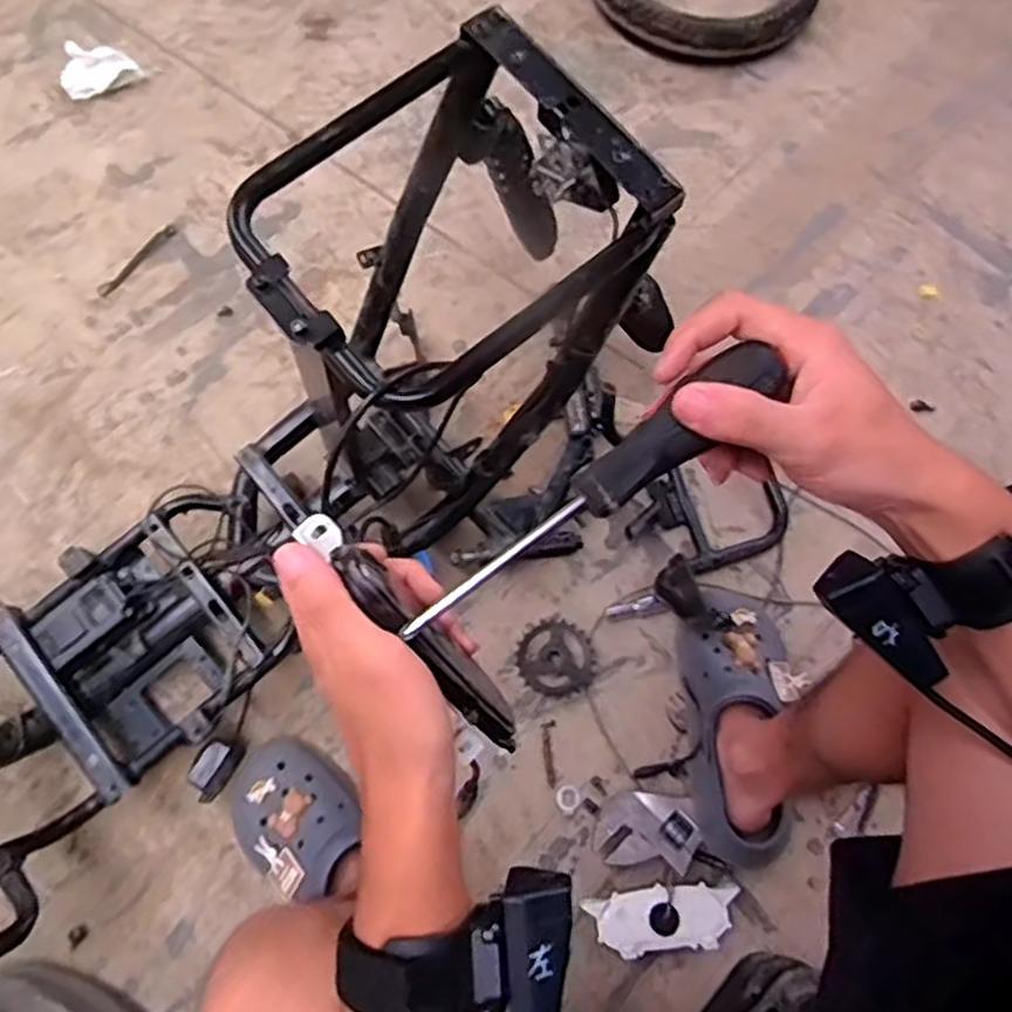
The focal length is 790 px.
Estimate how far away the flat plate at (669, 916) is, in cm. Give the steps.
Edge pixels: (583, 910), (740, 889)
True size ≈ 15.1 cm
Size in pixels = sqrt((740 - 583)^2 + (910 - 889)^2) = 158 px
Depth = focal length * true size / size in pixels = 790 * 15.1 / 158 = 75.5 cm
